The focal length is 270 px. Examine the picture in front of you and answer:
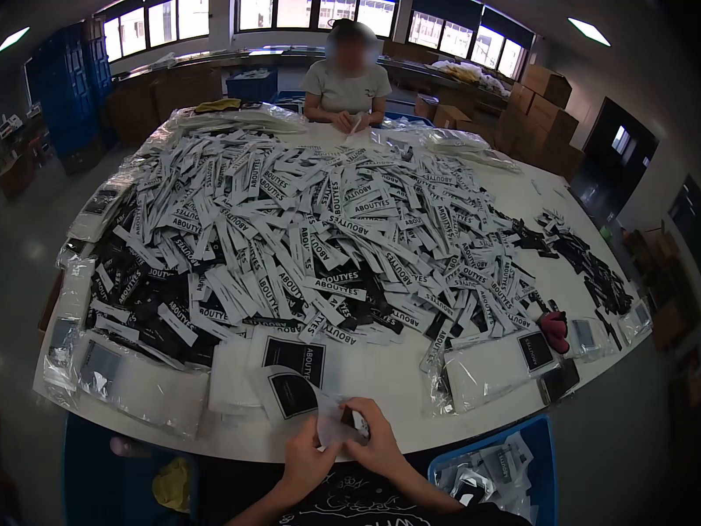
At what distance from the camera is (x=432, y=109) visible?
2.864 m

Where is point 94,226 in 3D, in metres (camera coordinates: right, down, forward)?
(-0.666, -0.097, 0.457)

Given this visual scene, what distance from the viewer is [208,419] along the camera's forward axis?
33.8cm

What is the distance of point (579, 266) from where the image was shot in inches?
30.47

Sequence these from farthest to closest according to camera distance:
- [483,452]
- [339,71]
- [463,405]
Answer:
[339,71], [483,452], [463,405]

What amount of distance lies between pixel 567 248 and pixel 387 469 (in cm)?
100.0

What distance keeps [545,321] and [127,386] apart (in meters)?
0.877

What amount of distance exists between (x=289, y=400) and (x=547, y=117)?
11.930 feet

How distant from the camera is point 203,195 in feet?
1.706

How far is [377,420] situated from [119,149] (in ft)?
10.251

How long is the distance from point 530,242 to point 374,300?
2.083 feet

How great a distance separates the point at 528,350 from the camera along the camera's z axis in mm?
469

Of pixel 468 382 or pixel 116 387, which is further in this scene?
pixel 468 382

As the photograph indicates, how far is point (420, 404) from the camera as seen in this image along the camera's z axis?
1.398ft

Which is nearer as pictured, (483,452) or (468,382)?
(468,382)

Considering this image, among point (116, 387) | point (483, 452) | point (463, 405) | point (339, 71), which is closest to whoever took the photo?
point (116, 387)

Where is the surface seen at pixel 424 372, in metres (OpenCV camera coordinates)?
(0.144, 0.209, 0.471)

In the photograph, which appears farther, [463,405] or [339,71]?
[339,71]

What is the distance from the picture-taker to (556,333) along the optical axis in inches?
18.81

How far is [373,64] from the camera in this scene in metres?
0.988

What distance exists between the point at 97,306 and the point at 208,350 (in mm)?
287

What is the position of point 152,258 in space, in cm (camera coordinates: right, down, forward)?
(-41.7, -1.0, 45.6)

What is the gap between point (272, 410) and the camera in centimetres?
36.7
